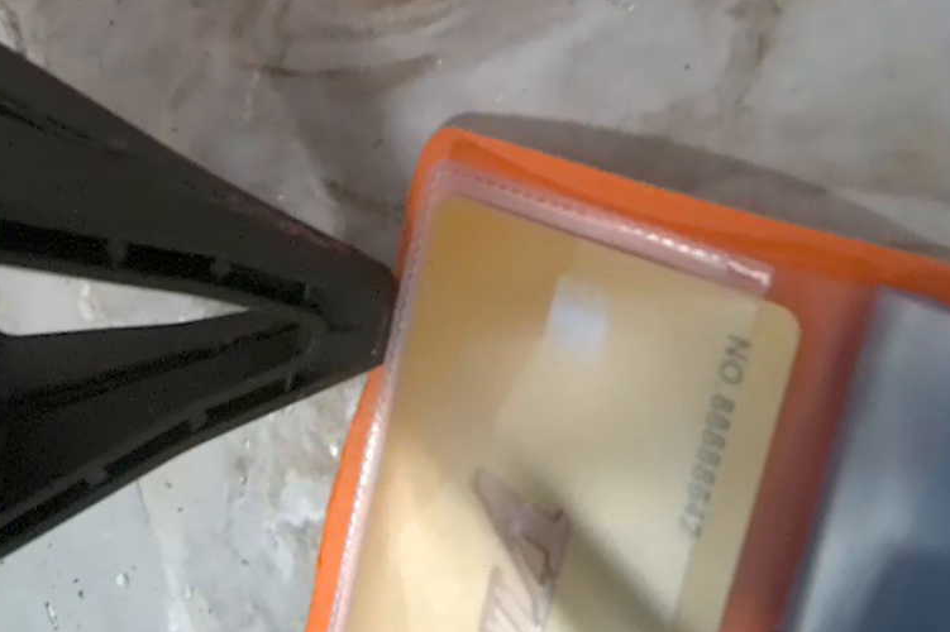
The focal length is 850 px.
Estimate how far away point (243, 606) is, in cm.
16.3
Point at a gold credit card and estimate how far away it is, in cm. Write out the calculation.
Position in the image: (588, 381)
Edge pixels: (359, 527), (717, 626)
Span in pixels = √((717 − 359)² + (626 − 527)²) = 371 px
Physical span ≈ 5.5 cm
Distance = focal length × physical span / span in pixels = 850 × 5.5 / 371 = 12.6 cm
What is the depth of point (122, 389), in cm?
12.7
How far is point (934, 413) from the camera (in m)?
0.10
